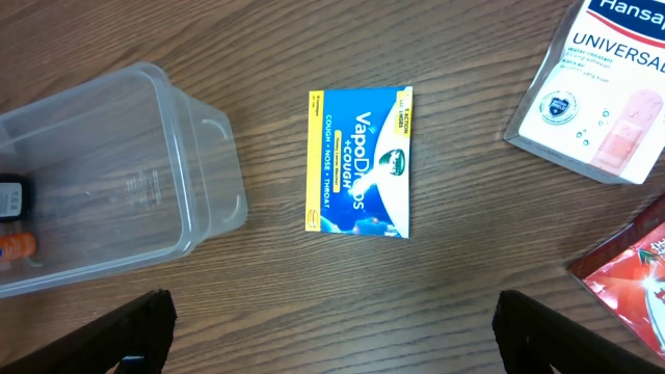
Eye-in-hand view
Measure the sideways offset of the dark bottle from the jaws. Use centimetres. About 33.9 cm to the left.
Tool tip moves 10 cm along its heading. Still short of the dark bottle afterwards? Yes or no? yes
